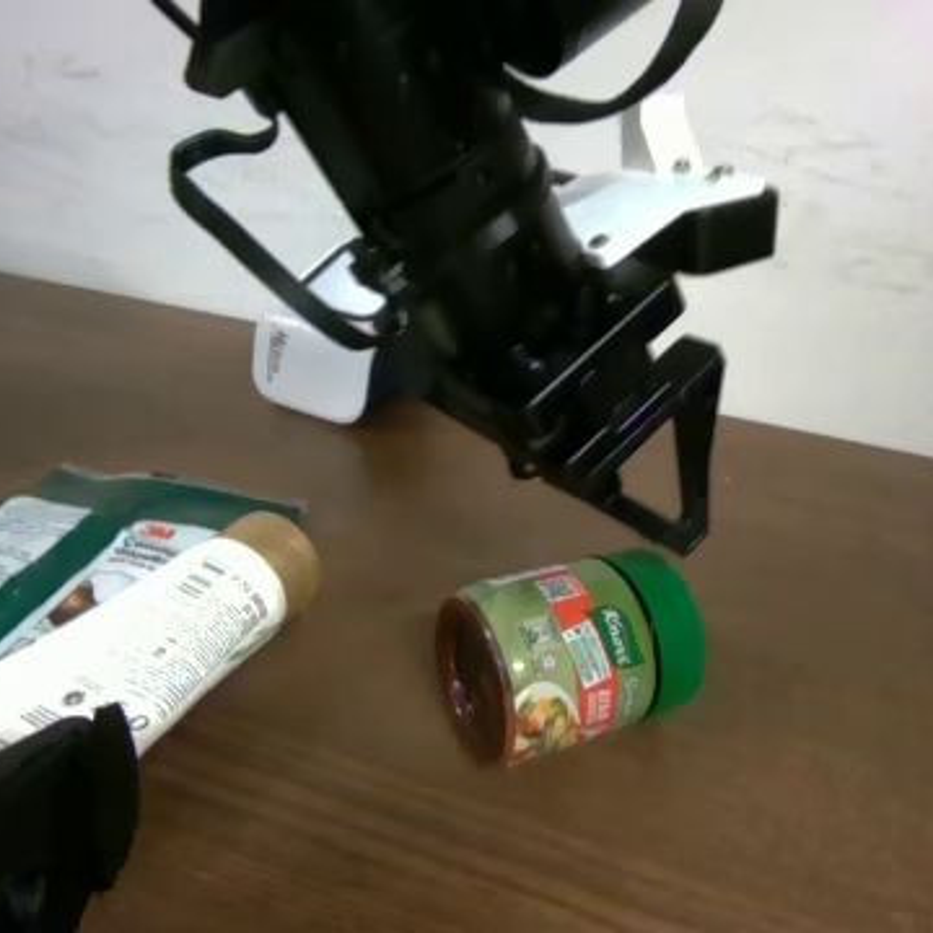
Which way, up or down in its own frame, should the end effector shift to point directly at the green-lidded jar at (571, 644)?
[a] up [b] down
b
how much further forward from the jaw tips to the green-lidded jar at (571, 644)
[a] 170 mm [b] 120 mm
a
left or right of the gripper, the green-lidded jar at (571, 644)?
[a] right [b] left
a
